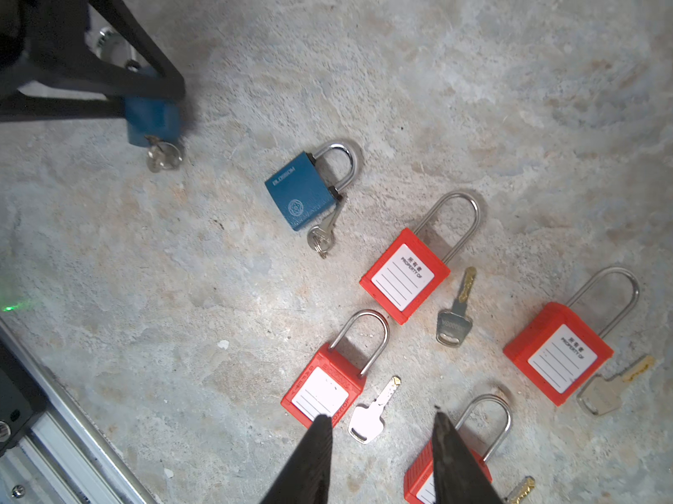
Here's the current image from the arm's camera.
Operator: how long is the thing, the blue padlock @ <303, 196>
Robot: roughly 6.3 centimetres
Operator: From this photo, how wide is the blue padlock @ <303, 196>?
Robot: roughly 3.8 centimetres
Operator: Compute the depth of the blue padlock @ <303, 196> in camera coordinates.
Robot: roughly 18.8 centimetres
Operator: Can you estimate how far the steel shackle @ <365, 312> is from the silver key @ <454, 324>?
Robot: roughly 6.2 centimetres
